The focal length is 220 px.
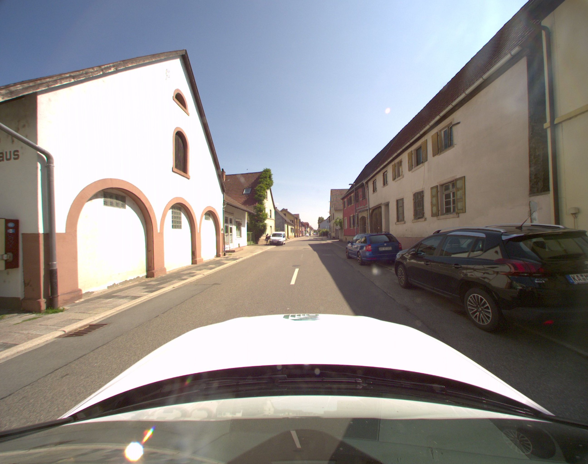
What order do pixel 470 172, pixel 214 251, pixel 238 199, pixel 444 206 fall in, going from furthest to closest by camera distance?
1. pixel 238 199
2. pixel 214 251
3. pixel 444 206
4. pixel 470 172

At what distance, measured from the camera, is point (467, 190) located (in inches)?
324

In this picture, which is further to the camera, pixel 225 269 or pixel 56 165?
pixel 225 269

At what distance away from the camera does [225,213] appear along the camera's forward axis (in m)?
18.9

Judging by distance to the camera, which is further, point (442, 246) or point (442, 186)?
point (442, 186)

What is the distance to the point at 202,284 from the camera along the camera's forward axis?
22.8ft

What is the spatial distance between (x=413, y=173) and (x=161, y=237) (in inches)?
499

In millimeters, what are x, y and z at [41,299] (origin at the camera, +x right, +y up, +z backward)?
(-5388, -1433, -4613)

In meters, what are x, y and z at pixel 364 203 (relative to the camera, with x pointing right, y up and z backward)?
(6.52, 2.66, -21.70)

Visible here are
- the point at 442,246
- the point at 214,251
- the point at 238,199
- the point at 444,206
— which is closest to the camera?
the point at 442,246

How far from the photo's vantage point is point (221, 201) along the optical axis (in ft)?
49.9

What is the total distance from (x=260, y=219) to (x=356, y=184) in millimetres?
13203

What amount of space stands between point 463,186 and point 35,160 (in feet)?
40.8

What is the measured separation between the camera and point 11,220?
14.8 ft

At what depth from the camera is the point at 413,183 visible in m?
12.2

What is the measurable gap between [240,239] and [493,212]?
20.6m

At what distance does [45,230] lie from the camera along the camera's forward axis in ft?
15.4

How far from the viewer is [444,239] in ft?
14.0

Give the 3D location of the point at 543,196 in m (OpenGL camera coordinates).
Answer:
(6.35, 0.87, -5.70)

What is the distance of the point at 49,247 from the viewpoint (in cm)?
473

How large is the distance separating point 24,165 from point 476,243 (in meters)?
8.99

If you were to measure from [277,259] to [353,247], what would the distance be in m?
4.24

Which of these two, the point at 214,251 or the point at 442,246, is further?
the point at 214,251
